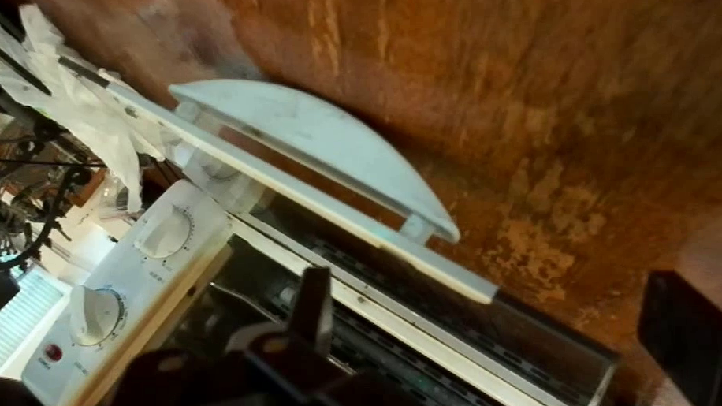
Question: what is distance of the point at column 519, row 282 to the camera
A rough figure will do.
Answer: It's roughly 10 in from the lens.

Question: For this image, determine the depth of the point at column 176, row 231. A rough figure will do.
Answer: Maybe 16 in.

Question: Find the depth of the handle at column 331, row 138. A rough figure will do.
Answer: I'd say 8 in.

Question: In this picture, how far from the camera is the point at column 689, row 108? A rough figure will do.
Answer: Looks like 5 in.

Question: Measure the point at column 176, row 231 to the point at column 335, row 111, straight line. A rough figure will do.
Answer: Looks like 10 in.

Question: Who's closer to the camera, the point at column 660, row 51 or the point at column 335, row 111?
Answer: The point at column 660, row 51 is the nearer one.

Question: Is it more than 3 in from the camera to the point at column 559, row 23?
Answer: Yes

